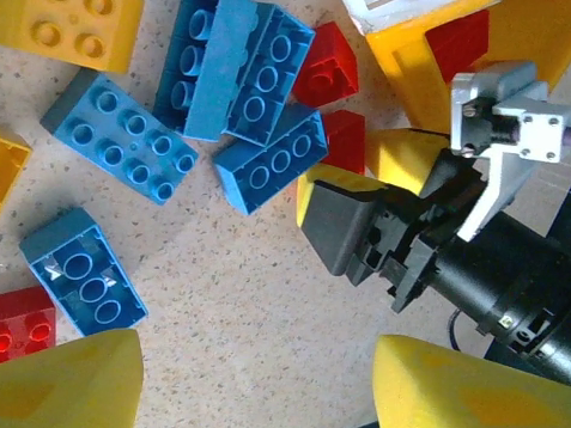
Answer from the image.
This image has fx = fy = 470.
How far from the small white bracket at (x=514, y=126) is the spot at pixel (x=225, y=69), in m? 0.124 m
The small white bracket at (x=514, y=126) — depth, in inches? 7.9 in
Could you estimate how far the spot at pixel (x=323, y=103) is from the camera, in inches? 10.7 in
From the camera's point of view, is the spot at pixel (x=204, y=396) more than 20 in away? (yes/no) no
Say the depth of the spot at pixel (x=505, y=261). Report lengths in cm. 23.3 cm
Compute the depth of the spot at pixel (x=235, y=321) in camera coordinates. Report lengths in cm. 32.1 cm
